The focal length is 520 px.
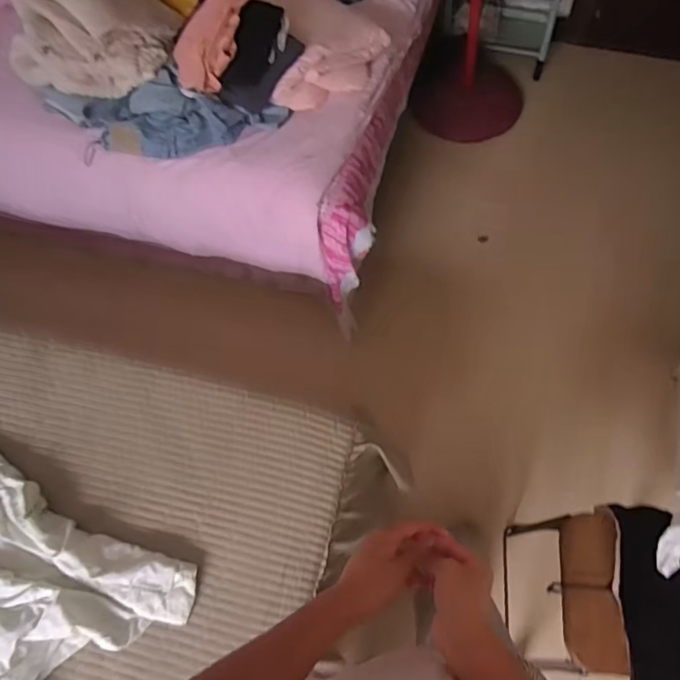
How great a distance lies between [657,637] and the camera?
81.7 centimetres

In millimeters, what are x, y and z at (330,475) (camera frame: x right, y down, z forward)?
(-16, 270, 1012)

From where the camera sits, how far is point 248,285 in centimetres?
183.1

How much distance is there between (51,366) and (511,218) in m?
1.747

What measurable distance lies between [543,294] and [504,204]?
0.417 meters

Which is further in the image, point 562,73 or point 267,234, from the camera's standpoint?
point 562,73

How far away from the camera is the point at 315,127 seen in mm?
1430

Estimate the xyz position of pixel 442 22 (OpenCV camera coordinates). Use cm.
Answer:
(41.4, -123.7, 209.3)

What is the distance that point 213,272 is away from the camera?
1.747m

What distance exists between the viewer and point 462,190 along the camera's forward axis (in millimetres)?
2187

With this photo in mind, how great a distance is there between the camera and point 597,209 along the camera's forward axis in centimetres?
203.6

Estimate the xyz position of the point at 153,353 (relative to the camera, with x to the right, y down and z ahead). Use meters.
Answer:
(-0.571, 0.049, 1.686)

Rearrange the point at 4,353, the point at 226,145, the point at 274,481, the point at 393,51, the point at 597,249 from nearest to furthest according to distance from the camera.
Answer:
the point at 274,481 → the point at 4,353 → the point at 226,145 → the point at 393,51 → the point at 597,249

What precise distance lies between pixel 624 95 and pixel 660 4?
35.8 cm

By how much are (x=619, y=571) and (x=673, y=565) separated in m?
0.096

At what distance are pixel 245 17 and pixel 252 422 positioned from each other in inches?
36.78

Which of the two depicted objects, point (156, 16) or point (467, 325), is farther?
point (467, 325)

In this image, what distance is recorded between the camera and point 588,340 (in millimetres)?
1951

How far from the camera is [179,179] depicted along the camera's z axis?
145.2 centimetres

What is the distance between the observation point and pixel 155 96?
141.0cm

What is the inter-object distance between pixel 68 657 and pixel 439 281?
1.738 meters

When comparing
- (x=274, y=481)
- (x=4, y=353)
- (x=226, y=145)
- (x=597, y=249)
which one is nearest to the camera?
(x=274, y=481)

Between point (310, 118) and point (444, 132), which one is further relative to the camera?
point (444, 132)
